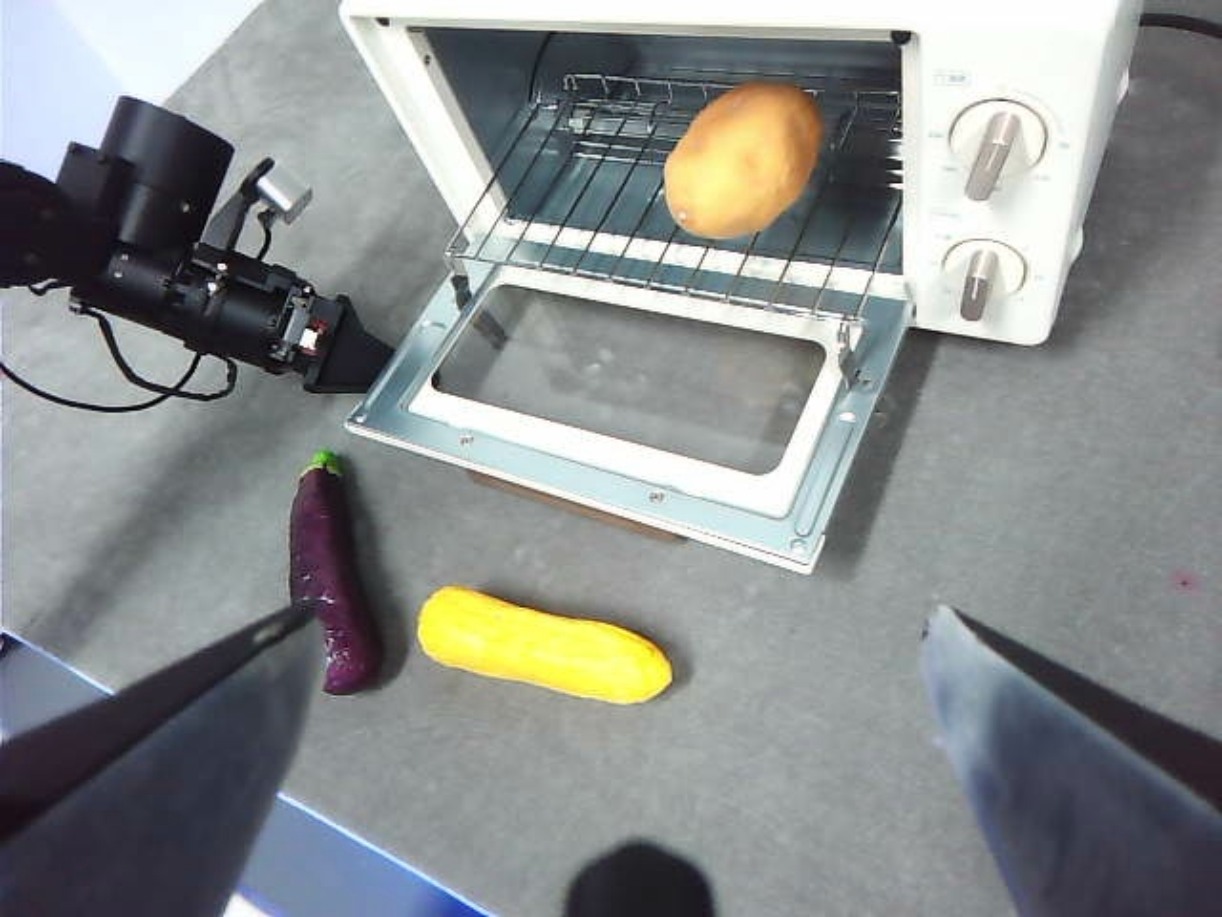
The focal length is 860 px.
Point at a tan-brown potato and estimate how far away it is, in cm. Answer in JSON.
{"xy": [745, 157], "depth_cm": 40.9}
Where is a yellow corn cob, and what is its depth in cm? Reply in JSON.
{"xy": [545, 648], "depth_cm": 41.3}
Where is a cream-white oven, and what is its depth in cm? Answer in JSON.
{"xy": [1041, 230], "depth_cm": 37.7}
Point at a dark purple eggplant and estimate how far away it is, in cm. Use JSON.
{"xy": [329, 570], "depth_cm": 46.8}
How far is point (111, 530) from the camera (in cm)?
57.5
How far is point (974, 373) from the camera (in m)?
0.474
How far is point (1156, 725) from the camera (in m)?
0.094
